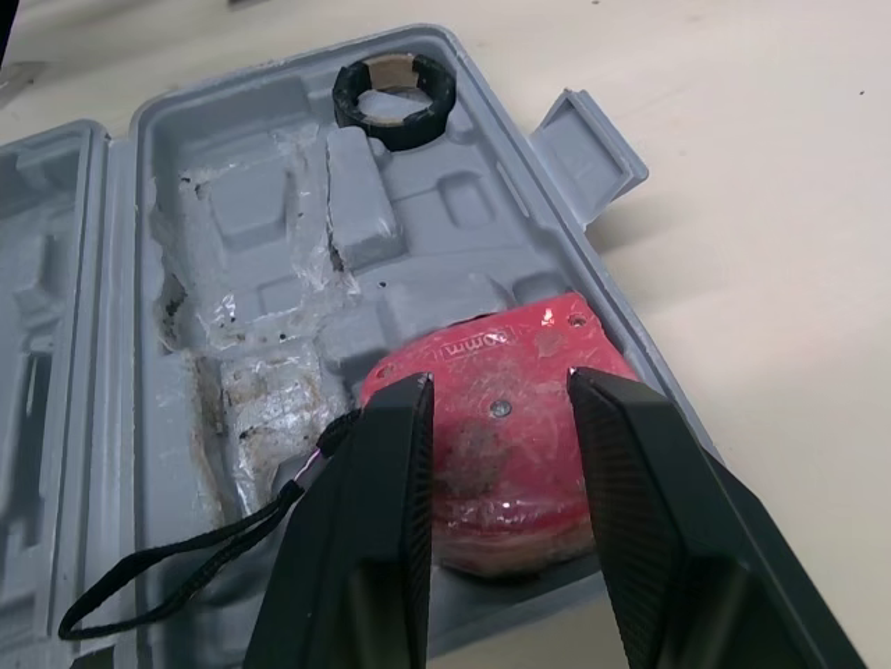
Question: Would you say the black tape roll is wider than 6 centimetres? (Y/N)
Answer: N

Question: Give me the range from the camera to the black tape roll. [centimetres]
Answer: 20.6 centimetres

